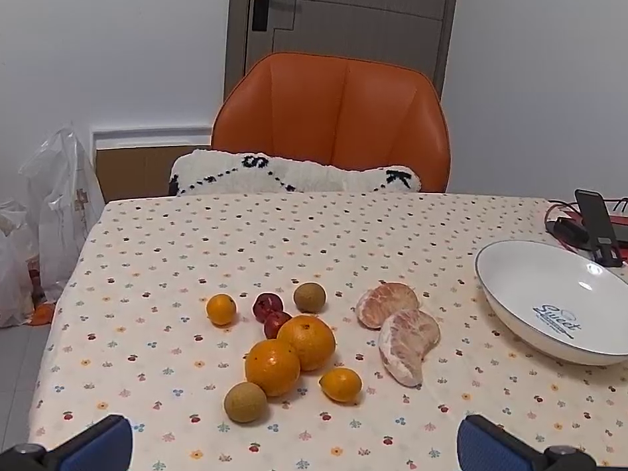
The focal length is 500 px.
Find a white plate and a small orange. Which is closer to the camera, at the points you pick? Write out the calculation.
White plate: at (562, 303), depth: about 47.9 cm
Small orange: at (271, 363), depth: about 33.2 cm
Depths: 33.2 < 47.9
Answer: small orange
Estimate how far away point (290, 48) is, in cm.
165.4
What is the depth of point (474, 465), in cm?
12.5
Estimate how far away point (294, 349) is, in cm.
34.7
